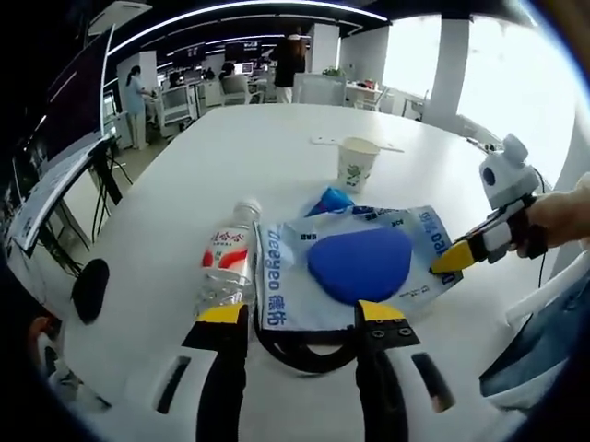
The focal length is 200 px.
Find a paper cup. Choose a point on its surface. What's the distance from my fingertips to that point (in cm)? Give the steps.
Where the fingertips would meet: at (297, 293), depth ≈ 12.4 cm
Paper cup: at (357, 154), depth ≈ 27.7 cm
Forward = object depth - fingertip depth = 27.7 - 12.4 = 15.3 cm
Right of the fingertips ≈ 8.7 cm
Down from the fingertips ≈ -14.8 cm
Straight-line distance = √(forward² + right² + down²) = √(15.3² + 8.7² + (-14.8)²) = 23.0 cm
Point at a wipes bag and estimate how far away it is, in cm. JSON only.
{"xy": [293, 304], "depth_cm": 16.1}
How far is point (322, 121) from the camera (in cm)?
66.6
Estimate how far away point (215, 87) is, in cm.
360.8
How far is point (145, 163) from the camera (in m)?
1.970
